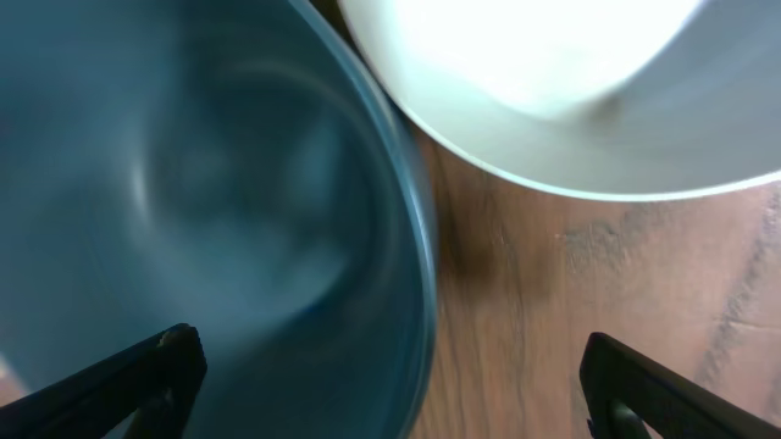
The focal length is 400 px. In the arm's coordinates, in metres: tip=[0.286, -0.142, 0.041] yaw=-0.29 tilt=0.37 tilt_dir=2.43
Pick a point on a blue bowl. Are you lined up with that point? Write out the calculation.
Blue bowl: pixel (215, 196)
Where the gripper would land: (436, 276)
Gap right in the picture ≈ -0.093 m
Gap up in the picture ≈ 0.022 m
Picture right, in the arm's axes = (cos(yaw), sin(yaw)) = (cos(-0.29), sin(-0.29)) = (0.958, -0.286)
Picture up, in the arm's axes = (-sin(yaw), cos(yaw)) = (0.286, 0.958)
Move = gap right * picture right + gap up * picture up = -0.093 * (0.958, -0.286) + 0.022 * (0.286, 0.958) = (-0.083, 0.048) m
Target = tip + move = (0.286, -0.142) + (-0.083, 0.048) = (0.203, -0.094) m
Length of the move = sqrt((-0.083)^2 + 0.048^2) = 0.096 m
Lined up (within 0.02 m)? 0.096 >= 0.02, so no
